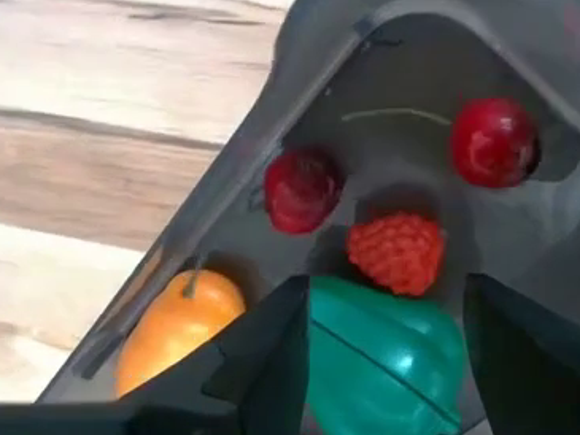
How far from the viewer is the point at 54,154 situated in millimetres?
170

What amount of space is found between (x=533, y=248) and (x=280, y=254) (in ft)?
0.263

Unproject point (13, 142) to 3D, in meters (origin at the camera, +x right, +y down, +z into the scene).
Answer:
(-0.086, -0.024, 0.171)

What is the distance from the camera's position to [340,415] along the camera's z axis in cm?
13.3

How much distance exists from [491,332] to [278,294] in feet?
0.124

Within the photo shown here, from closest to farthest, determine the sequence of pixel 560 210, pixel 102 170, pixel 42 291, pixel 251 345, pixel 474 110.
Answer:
pixel 251 345
pixel 474 110
pixel 560 210
pixel 102 170
pixel 42 291

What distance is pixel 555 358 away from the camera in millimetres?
65

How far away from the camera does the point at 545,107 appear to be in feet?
0.442

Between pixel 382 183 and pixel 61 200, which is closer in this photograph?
pixel 382 183

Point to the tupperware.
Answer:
[351,16]

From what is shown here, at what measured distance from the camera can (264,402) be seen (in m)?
0.068

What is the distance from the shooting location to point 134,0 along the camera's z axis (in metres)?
0.146

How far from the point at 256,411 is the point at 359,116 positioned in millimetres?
100

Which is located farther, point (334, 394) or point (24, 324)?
point (24, 324)

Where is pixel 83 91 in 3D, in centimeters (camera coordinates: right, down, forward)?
(-6.1, -3.8, 16.1)

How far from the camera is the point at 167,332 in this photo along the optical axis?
0.160 m

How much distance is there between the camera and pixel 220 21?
0.473 ft
